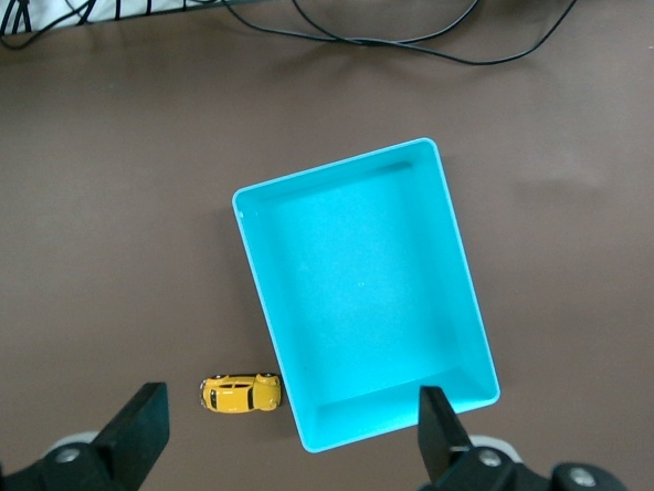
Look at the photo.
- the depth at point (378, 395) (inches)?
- 23.0 inches
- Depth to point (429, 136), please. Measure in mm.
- 585 millimetres
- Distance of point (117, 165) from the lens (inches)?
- 23.0 inches
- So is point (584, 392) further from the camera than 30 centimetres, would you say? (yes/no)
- yes
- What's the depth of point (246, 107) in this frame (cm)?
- 58.2 centimetres
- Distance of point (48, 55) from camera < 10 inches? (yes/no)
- no
